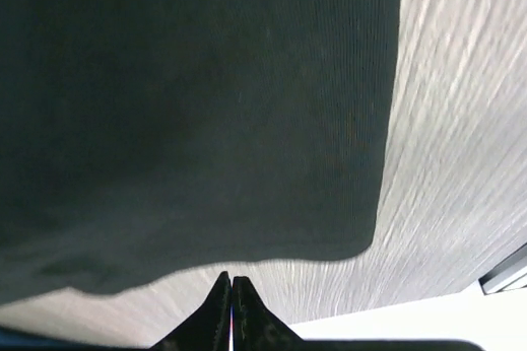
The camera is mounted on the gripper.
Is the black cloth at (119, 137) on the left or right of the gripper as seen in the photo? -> left
